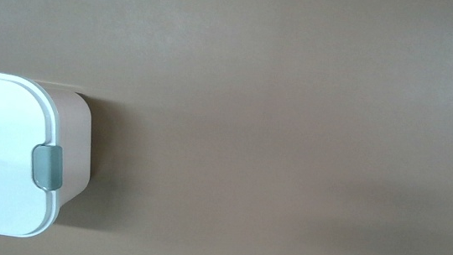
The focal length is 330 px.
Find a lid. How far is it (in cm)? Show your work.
Location: (27, 168)
Endpoints: (26, 80), (26, 236)
Size in the image = 236 − 80 = 156 px
Real size ≈ 22.7 cm
Depth = focal length × real size / size in the image = 330 × 22.7 / 156 = 48.0 cm
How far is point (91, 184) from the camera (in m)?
0.621
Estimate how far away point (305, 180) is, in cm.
59.7
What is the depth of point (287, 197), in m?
0.605
